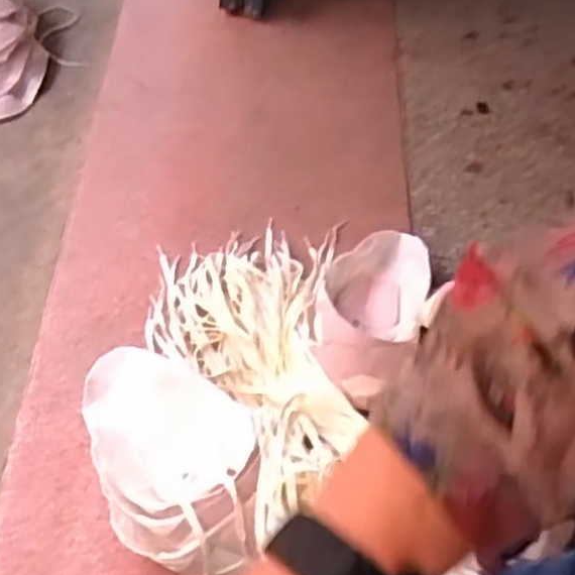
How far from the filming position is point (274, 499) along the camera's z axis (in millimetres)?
750

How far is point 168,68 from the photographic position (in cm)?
129.6

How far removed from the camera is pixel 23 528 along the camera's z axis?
2.838 feet

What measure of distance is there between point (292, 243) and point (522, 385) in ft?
2.868

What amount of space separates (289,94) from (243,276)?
0.408 m

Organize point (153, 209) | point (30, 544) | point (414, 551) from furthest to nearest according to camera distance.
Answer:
point (153, 209)
point (30, 544)
point (414, 551)

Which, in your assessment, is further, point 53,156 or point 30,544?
point 53,156

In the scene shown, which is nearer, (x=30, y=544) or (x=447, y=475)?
(x=447, y=475)

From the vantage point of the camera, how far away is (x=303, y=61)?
4.426ft

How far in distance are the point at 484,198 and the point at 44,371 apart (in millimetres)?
726

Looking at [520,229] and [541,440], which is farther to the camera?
[520,229]

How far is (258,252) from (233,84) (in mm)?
359

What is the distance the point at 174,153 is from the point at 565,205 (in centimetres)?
62.1

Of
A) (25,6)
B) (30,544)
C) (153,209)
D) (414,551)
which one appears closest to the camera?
(414,551)

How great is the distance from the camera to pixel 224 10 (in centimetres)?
144.9

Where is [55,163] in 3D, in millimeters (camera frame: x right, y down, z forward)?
(-366, -196, 1211)

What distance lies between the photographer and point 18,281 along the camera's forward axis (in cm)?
110.7

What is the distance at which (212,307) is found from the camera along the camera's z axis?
1056mm

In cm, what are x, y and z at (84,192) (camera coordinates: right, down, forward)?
(-31.1, -14.6, 117.5)

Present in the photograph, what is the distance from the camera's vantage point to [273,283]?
109.2 cm

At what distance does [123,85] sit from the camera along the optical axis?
126.6 cm

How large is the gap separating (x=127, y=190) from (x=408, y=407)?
3.167 ft

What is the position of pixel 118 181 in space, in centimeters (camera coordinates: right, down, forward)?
(-26.5, -16.7, 120.4)
